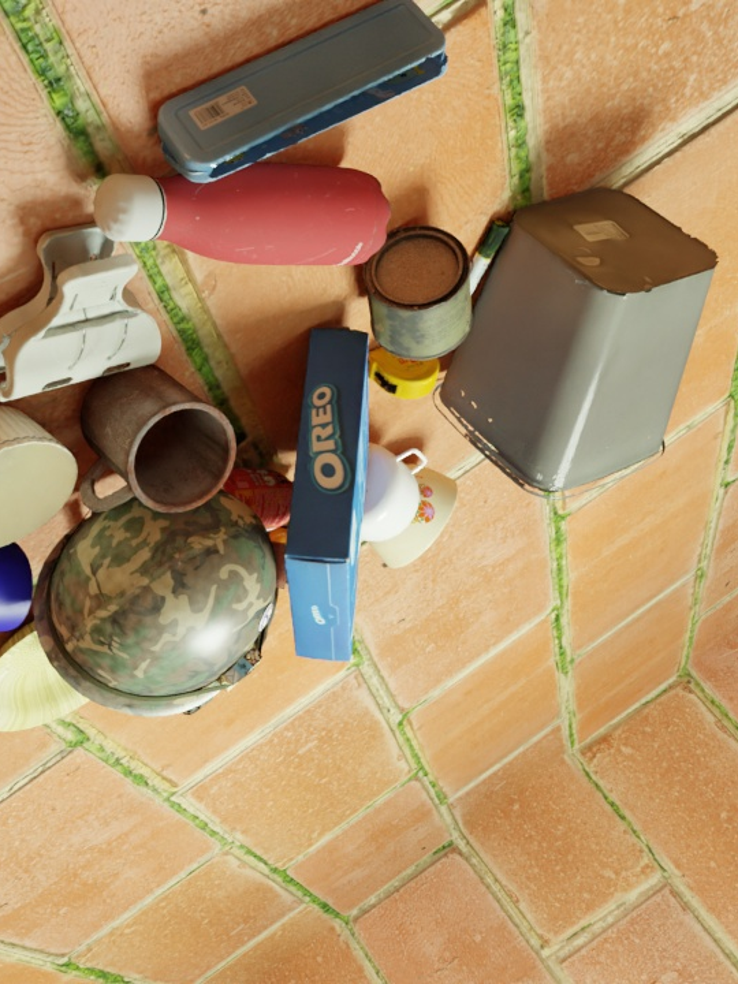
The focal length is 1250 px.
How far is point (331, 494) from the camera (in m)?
1.096
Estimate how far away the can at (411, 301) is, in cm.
107.4
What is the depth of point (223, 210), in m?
0.855
